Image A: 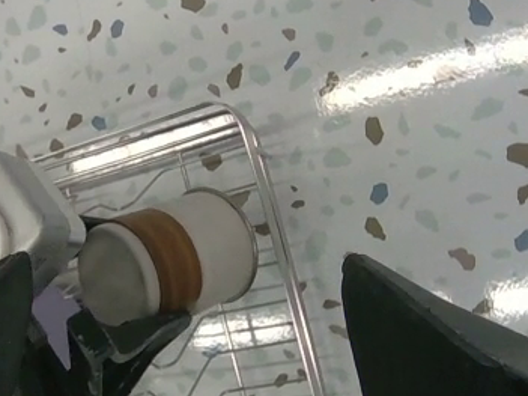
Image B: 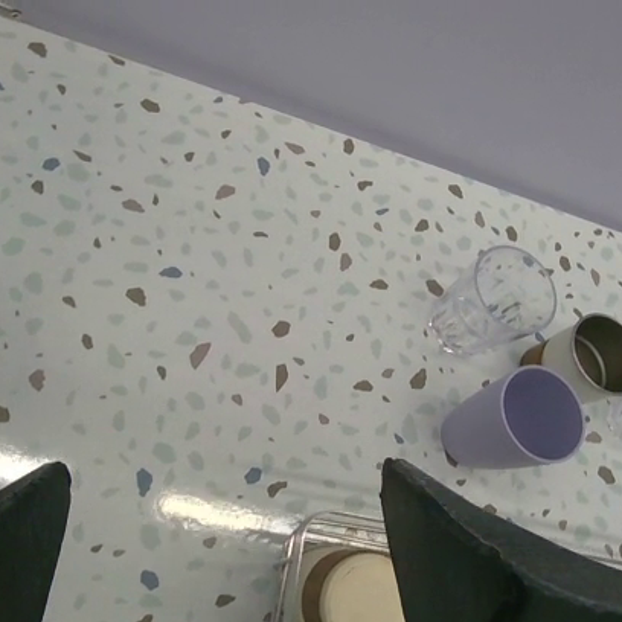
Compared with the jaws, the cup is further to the right in the image.
